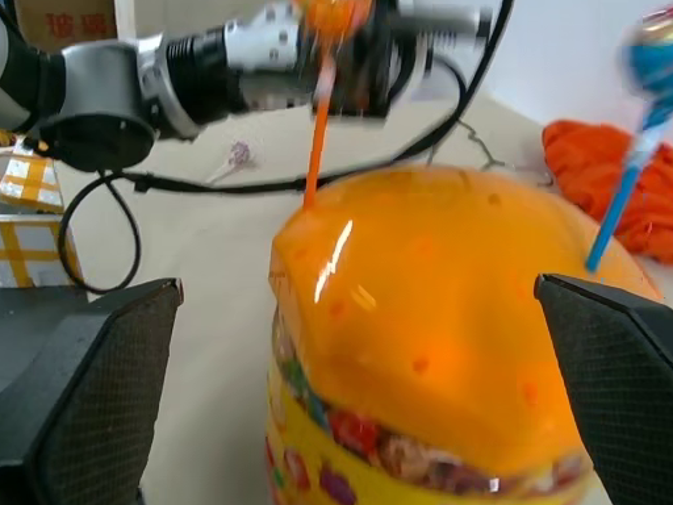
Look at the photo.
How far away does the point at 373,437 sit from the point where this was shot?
Roughly 15.7 centimetres.
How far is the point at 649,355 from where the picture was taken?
Roughly 6.8 centimetres.
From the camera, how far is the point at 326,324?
Roughly 15.7 centimetres.
